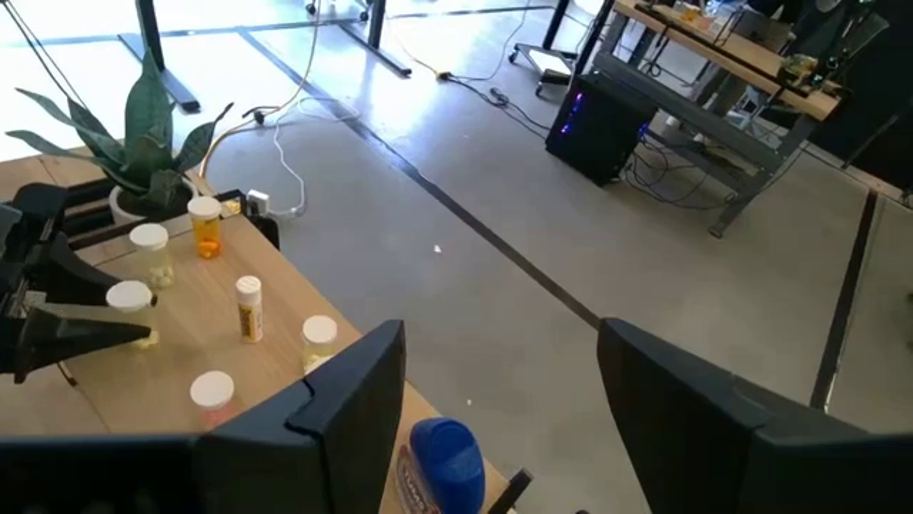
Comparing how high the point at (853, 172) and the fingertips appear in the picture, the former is higher.
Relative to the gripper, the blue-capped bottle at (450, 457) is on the left.
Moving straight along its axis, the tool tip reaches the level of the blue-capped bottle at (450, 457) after 5.4 inches.
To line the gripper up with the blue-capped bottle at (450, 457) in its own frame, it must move 6.6 inches down.
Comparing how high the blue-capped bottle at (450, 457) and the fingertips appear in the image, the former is lower.
